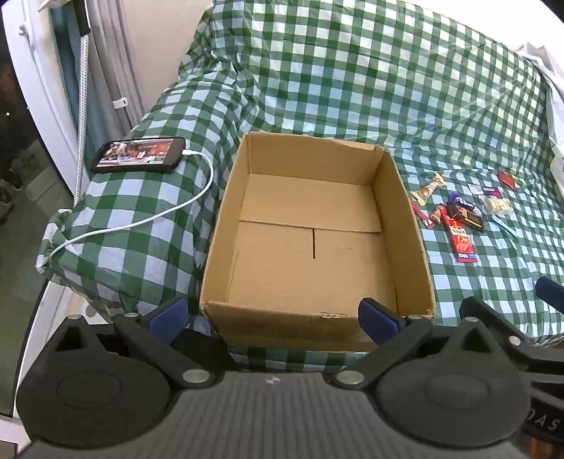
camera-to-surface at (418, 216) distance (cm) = 51
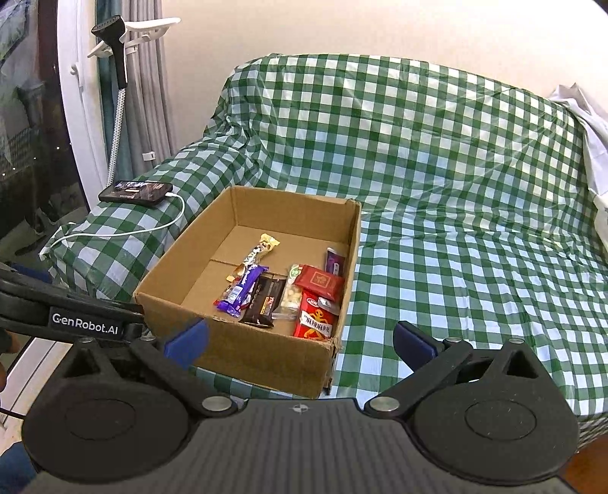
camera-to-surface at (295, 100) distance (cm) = 74
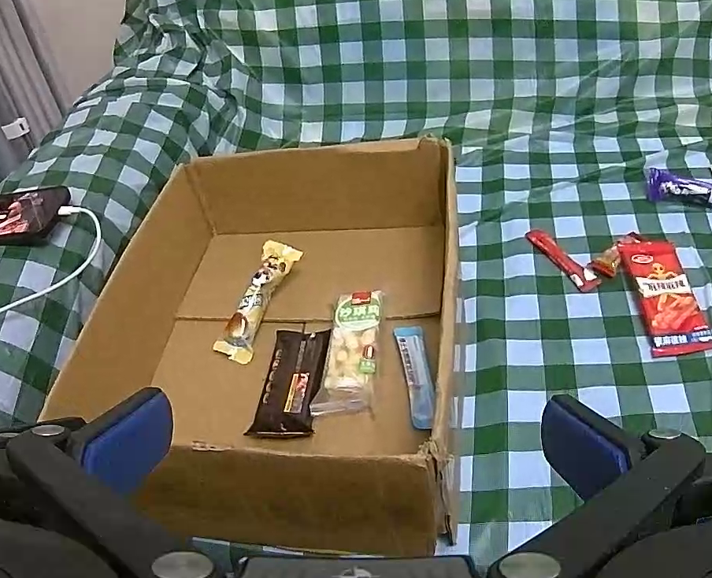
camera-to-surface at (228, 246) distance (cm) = 63
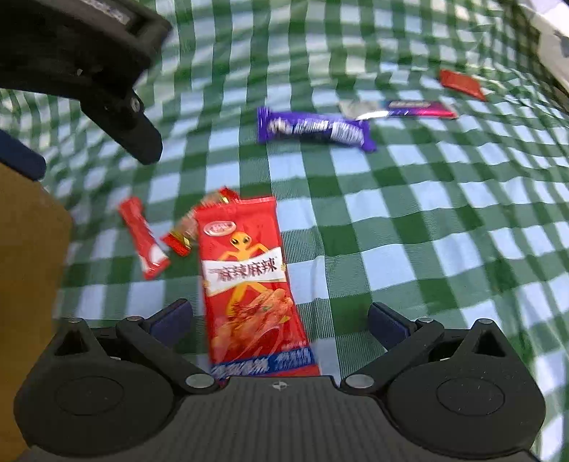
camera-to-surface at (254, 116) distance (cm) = 29
